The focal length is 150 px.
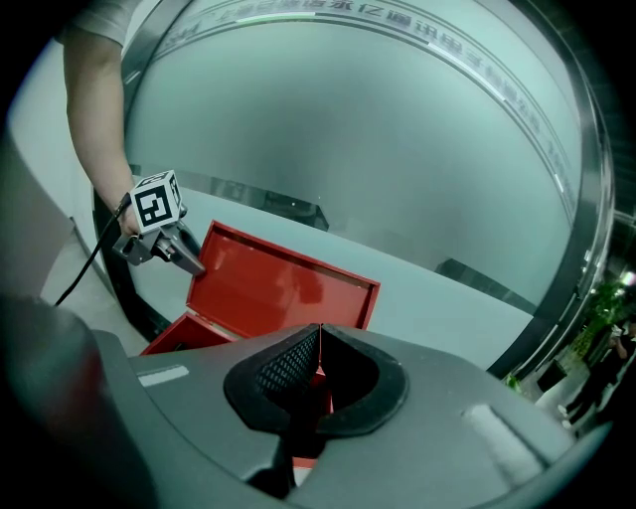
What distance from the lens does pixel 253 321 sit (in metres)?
0.260

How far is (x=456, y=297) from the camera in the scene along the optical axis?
0.304m

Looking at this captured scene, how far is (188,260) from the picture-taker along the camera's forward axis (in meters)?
0.214

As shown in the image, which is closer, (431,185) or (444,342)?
(431,185)

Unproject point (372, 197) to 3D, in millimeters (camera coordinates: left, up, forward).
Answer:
(-94, 98, 253)

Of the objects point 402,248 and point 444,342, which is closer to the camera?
point 402,248

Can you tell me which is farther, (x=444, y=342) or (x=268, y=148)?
(x=444, y=342)

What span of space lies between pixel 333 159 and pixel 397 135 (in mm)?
126

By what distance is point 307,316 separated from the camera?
267 mm

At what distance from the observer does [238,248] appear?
26.8 cm

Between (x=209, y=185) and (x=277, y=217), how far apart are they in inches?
7.14

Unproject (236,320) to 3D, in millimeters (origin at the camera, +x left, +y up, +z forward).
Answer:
(165, -136, 257)

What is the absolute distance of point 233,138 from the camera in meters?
0.235

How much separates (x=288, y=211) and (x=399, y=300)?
1.043ft

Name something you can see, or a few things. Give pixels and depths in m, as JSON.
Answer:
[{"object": "lid", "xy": [283, 288], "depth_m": 0.268}]

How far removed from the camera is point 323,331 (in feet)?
0.322

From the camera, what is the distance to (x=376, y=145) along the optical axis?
0.220m

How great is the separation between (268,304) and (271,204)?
0.192 metres
